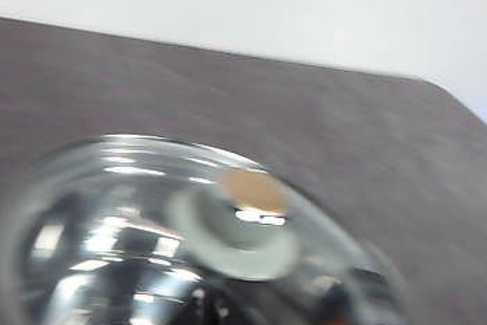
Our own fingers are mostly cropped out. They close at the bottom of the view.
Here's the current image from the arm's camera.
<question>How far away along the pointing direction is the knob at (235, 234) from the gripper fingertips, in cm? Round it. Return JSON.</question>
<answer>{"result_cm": 17}</answer>
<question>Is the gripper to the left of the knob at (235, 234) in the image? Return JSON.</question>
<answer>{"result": true}</answer>
